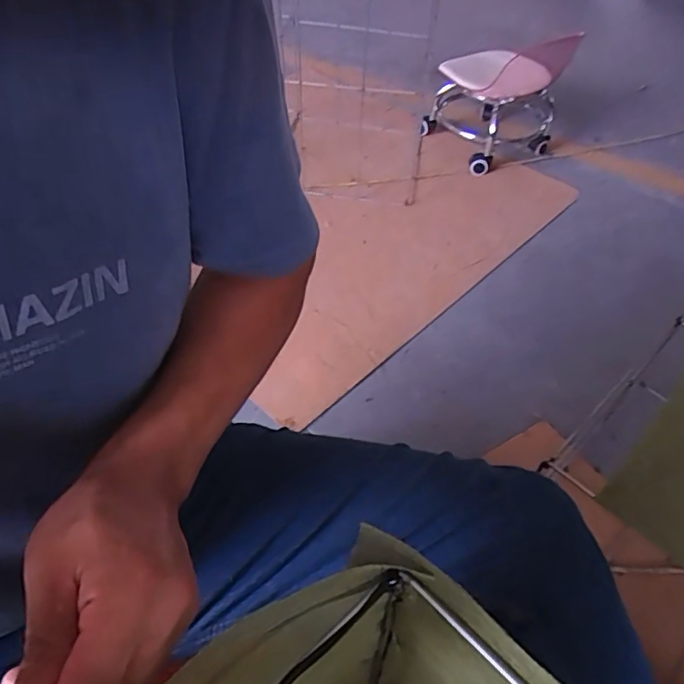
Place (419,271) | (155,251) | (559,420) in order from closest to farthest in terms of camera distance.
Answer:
1. (155,251)
2. (559,420)
3. (419,271)

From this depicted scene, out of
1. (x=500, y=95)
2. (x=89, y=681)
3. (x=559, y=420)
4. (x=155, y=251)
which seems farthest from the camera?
(x=500, y=95)

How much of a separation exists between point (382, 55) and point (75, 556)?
2.059 meters

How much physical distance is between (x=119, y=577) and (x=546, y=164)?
5.491ft

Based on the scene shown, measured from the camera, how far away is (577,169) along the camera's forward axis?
1.585 m

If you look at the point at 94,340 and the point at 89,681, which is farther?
the point at 94,340

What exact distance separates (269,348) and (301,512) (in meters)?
0.154

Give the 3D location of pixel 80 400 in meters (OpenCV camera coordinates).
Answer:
(-0.143, 0.032, 0.305)

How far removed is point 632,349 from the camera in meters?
1.034

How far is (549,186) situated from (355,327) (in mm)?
753

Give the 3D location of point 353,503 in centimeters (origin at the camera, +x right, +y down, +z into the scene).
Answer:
(1.0, 13.3, 45.8)

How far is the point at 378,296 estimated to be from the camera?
1263 mm

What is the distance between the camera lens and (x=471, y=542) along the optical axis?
0.423 m

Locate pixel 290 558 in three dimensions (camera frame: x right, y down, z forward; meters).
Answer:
(-0.042, 0.175, 0.449)

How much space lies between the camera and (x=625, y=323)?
1.116 m

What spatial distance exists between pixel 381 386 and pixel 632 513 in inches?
23.37

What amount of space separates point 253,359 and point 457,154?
1.406 meters

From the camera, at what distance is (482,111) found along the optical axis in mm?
1761

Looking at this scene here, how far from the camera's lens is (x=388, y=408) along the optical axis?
1044 millimetres

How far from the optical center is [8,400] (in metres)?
0.268

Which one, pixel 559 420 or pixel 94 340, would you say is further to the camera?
pixel 559 420

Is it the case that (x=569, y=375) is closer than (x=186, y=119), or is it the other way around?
(x=186, y=119)

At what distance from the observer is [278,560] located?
1.463ft
